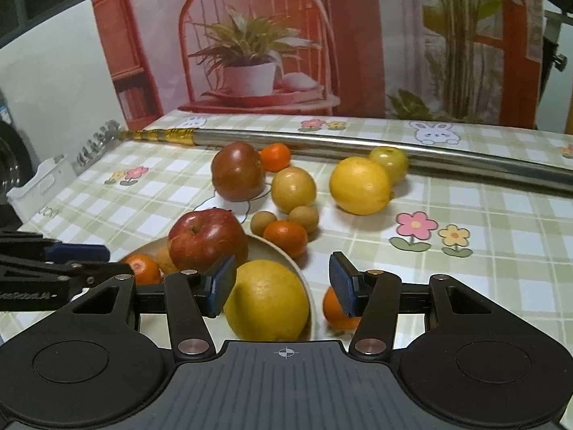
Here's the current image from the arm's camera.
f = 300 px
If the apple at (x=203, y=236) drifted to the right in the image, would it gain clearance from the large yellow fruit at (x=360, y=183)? no
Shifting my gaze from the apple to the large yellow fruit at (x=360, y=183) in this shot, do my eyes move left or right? right
